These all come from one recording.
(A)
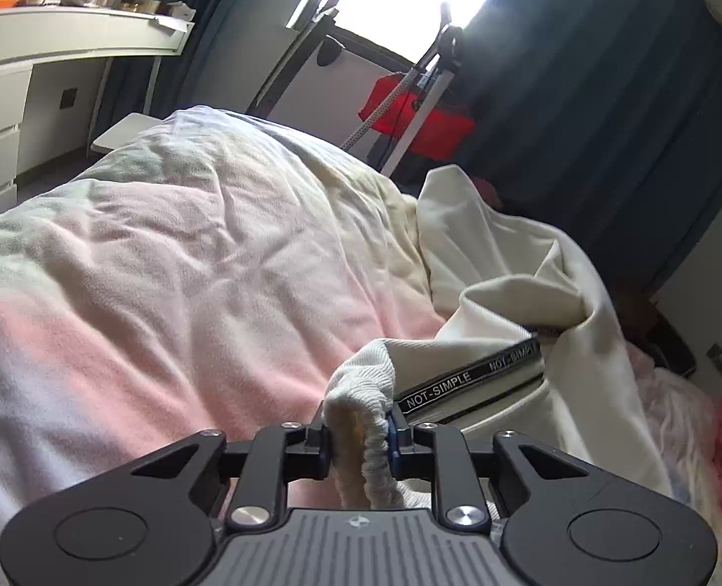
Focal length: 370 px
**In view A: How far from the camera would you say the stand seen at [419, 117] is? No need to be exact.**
104 centimeters

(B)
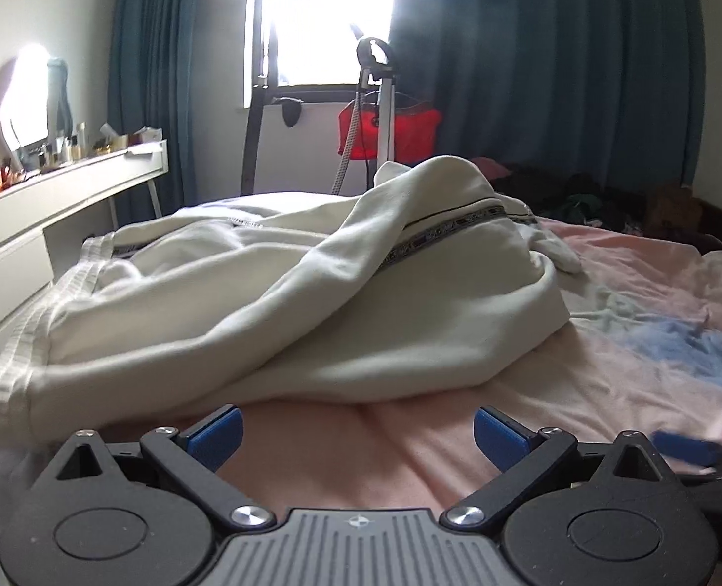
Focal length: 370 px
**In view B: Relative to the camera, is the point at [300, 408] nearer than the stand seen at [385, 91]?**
yes

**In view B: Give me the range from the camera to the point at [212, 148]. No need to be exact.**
175 centimeters

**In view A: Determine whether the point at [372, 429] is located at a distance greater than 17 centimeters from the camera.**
no

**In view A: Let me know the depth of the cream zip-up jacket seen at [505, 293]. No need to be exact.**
33 centimeters

